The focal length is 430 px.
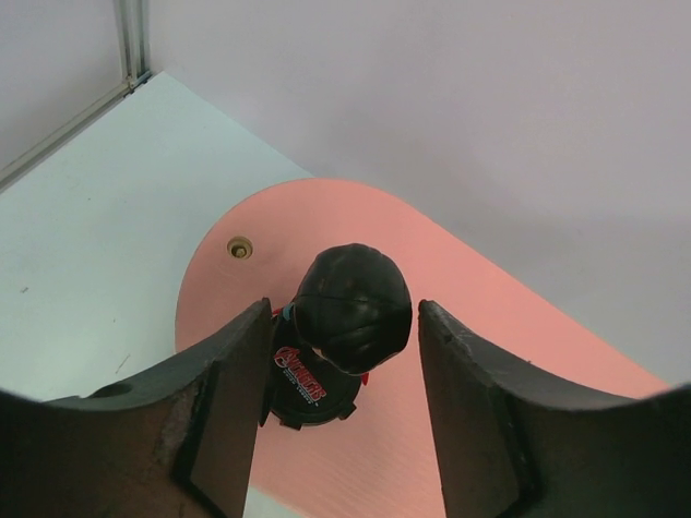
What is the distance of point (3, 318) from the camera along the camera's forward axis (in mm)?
472

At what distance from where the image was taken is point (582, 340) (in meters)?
0.28

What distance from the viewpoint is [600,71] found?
0.39m

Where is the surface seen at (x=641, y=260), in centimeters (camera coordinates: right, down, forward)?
(37.6, 0.1, 53.4)

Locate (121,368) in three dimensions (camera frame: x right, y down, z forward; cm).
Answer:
(-26.1, 12.7, 49.5)

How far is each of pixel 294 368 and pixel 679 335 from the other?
0.65 m

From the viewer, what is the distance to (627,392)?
0.927ft

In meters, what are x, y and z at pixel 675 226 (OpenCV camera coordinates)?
(0.375, -0.037, 0.478)

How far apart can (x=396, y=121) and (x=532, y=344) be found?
363 mm

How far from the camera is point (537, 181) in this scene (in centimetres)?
51.6

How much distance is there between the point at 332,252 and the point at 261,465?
0.11 m

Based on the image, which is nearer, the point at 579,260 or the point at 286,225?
the point at 286,225

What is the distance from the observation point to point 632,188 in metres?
0.47

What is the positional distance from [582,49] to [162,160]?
0.54m

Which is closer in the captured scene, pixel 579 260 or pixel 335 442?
pixel 335 442

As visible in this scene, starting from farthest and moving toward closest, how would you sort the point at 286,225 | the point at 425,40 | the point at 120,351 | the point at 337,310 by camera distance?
the point at 120,351 → the point at 425,40 → the point at 286,225 → the point at 337,310

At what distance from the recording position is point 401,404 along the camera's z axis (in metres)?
0.22

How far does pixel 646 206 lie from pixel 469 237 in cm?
22.8

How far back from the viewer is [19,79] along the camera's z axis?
492mm

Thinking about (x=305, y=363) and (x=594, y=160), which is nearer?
(x=305, y=363)

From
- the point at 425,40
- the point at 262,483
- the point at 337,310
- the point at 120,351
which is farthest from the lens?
the point at 120,351

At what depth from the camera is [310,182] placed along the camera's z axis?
9.99 inches

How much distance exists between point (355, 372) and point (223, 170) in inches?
22.26
